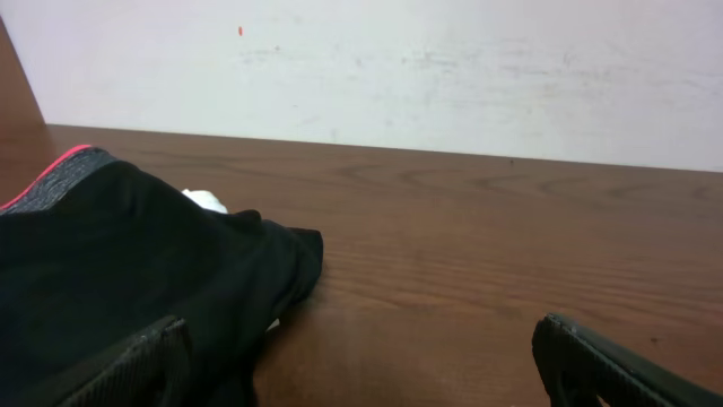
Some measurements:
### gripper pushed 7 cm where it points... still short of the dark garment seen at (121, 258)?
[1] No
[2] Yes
2

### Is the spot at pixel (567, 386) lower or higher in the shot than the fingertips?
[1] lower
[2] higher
1

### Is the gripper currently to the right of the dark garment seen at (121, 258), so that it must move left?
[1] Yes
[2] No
1

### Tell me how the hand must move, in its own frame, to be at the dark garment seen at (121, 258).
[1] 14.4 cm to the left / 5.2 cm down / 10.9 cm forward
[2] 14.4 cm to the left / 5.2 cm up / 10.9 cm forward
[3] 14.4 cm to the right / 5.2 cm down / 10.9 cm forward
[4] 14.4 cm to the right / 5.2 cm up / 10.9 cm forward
1

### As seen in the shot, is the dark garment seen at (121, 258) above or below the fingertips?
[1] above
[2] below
1

